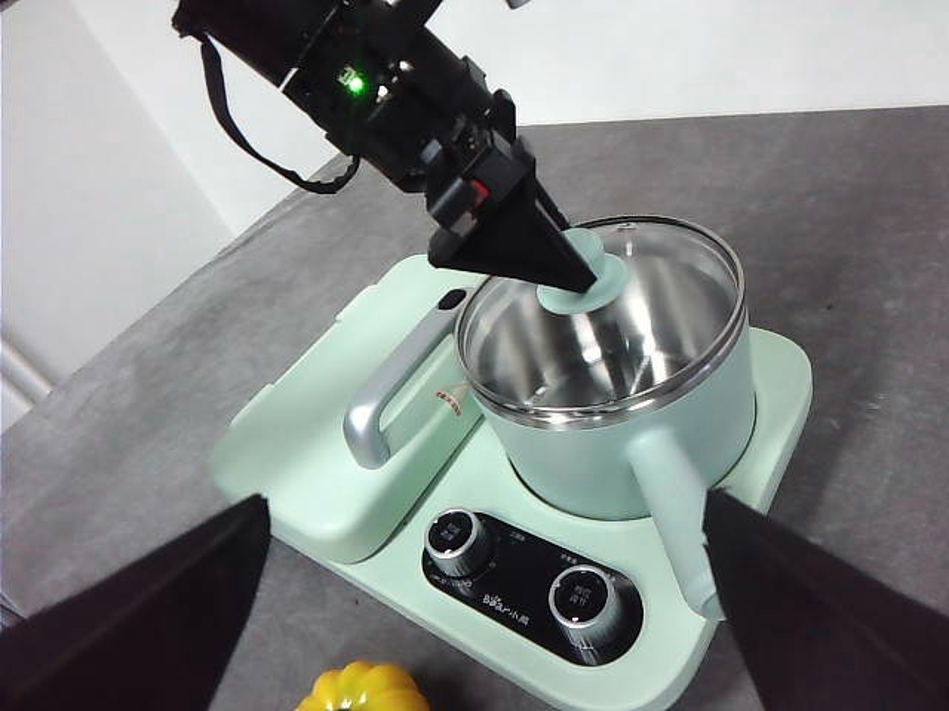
Prompt: Looking through the gripper camera, what's the vertical distance between the gripper's aim line and the yellow pumpkin at (361, 688)? [cm]
Response: Down 22.0 cm

Prompt: how far is the yellow pumpkin at (361, 688) in front of gripper along the direction its pointing
[cm]
Response: Approx. 16.2 cm

Prompt: The gripper needs to line up with the yellow pumpkin at (361, 688); what side-to-side move does that take? [cm]
Response: Left 6.7 cm

